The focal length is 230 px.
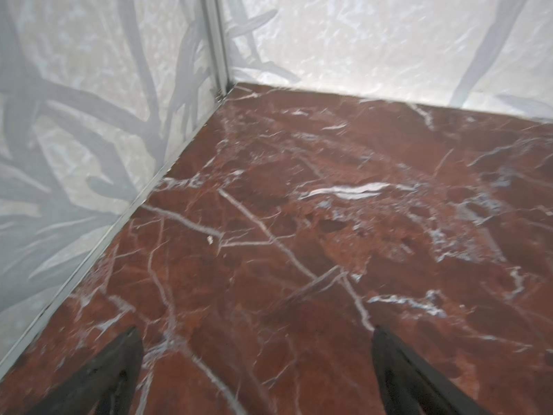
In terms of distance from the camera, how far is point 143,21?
0.272 meters

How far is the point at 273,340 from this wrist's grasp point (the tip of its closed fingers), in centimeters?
9.5

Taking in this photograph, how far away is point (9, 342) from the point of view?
0.673 ft

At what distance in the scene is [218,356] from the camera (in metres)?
0.171

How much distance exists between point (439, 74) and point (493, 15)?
7.1 cm

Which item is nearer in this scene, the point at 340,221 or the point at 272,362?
the point at 272,362

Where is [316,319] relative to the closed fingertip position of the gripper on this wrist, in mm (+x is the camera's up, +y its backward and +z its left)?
(-32, -93, -40)

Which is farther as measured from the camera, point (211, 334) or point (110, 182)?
point (110, 182)

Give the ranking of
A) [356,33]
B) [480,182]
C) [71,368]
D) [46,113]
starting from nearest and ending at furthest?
[71,368] → [46,113] → [480,182] → [356,33]

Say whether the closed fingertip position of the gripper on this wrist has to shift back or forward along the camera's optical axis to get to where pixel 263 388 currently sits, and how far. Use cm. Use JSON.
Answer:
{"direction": "forward", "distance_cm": 6.7}

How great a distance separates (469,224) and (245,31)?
403mm

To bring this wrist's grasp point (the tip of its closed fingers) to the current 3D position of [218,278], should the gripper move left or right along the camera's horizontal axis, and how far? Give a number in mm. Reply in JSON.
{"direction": "left", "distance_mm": 43}

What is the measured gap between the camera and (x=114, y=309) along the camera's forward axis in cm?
18.8

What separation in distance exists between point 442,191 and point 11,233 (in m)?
0.426

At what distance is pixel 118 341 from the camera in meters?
0.078

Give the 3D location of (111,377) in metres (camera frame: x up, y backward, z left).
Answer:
(-0.052, -0.072, 0.054)

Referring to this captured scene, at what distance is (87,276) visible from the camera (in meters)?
0.205

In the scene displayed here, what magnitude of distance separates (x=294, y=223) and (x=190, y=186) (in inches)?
5.13

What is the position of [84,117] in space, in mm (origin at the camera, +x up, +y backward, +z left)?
(91, -233, 207)

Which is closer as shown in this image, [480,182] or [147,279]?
[147,279]

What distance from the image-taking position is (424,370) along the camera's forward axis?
0.237 feet

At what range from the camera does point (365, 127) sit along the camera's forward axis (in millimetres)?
331

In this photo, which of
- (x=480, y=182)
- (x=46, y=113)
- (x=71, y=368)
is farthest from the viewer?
(x=480, y=182)

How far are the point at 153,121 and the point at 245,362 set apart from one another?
311 millimetres

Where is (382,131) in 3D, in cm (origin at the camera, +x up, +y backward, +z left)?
(9.5, -32.5, -14.0)

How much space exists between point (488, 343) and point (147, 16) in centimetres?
45.3

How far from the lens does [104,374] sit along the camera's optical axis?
0.068 metres
